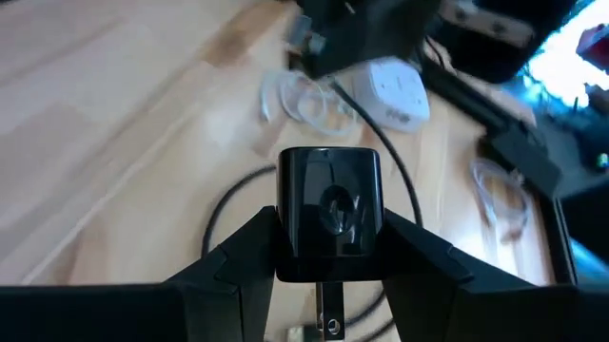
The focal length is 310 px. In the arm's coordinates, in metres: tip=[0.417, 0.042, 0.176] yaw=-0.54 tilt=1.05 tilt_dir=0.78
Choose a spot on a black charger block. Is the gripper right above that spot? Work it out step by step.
Black charger block: at (327, 214)
Going straight down, the gripper lands at: (332, 222)
Gap right in the picture ≈ -0.011 m
Gap up in the picture ≈ -0.009 m, after correcting for the viewing angle (in raw pixels, the point is above the landing spot)
Picture right, in the arm's axes = (cos(yaw), sin(yaw)) = (cos(-0.54), sin(-0.54)) = (0.858, -0.514)
Picture up, in the arm's axes = (-sin(yaw), cos(yaw)) = (0.514, 0.858)
Move = gap right × picture right + gap up × picture up = -0.011 × (0.858, -0.514) + (-0.009) × (0.514, 0.858) = (-0.014, -0.002) m
Goal = tip + move = (0.417, 0.042) + (-0.014, -0.002) = (0.403, 0.040) m
Distance to move = √((-0.014)² + (-0.002)²) = 0.014 m
Lined up (within 0.02 m)? 0.014 < 0.02, so yes
